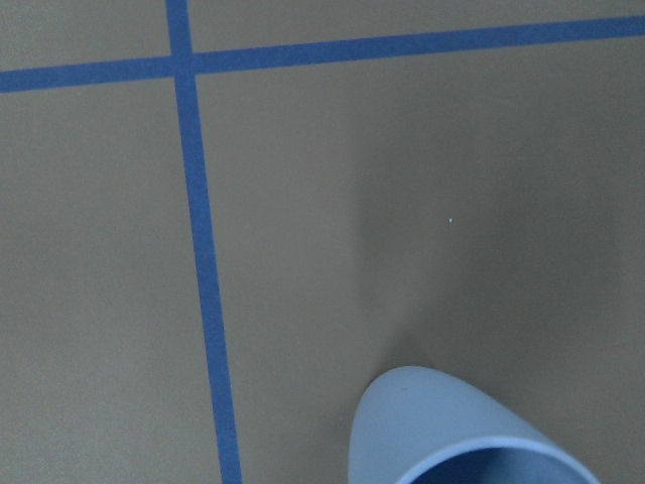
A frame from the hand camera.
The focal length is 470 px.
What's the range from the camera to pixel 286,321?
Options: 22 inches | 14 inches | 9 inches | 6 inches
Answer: 9 inches
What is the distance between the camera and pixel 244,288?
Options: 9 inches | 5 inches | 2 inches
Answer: 9 inches
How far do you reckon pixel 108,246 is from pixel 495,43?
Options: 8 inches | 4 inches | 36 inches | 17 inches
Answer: 8 inches
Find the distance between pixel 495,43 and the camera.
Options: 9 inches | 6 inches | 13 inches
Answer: 9 inches
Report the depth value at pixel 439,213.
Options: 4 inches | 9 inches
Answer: 9 inches
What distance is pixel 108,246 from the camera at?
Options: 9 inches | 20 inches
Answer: 9 inches
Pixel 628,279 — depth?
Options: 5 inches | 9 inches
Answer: 9 inches
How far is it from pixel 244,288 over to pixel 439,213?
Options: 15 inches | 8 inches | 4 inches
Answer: 4 inches
